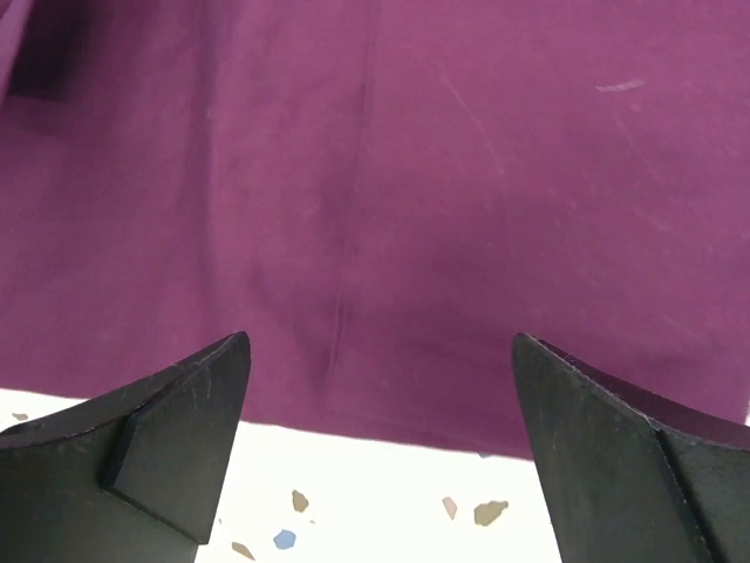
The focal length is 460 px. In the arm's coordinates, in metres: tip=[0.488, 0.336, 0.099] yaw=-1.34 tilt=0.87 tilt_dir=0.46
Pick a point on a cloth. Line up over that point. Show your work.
Cloth: pixel (379, 187)
Where the gripper would land: (420, 320)
Error right in the picture ~ -0.018 m
Error up in the picture ~ 0.063 m
Picture right, in the arm's axes = (cos(yaw), sin(yaw)) = (cos(-1.34), sin(-1.34)) = (0.229, -0.973)
Picture up, in the arm's axes = (-sin(yaw), cos(yaw)) = (0.973, 0.229)
Move = error right * picture right + error up * picture up = -0.018 * (0.229, -0.973) + 0.063 * (0.973, 0.229) = (0.057, 0.032) m
Goal = tip + move = (0.488, 0.336) + (0.057, 0.032) = (0.545, 0.368) m
Distance to move = sqrt(0.057**2 + 0.032**2) = 0.065 m
Lined up before the move (within 0.02 m)? 0.065 >= 0.02, so no
